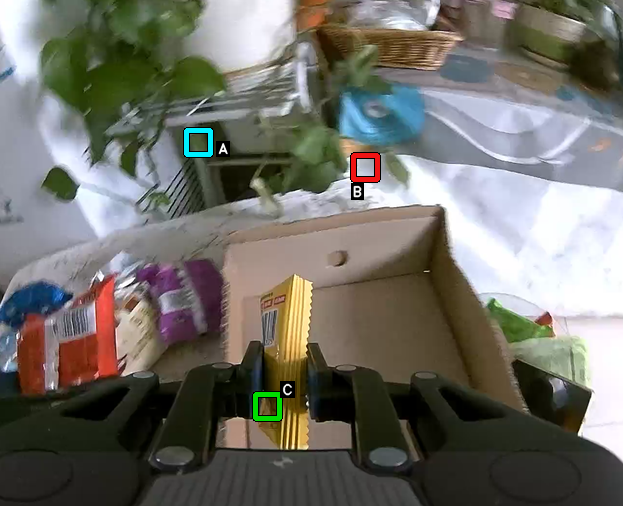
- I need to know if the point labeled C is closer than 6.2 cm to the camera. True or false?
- false
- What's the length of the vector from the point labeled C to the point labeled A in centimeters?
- 60.9 cm or so.
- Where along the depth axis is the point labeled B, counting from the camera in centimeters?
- Roughly 48.6 cm from the viewpoint.
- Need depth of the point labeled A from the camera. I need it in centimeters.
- 63.1 cm, roughly.
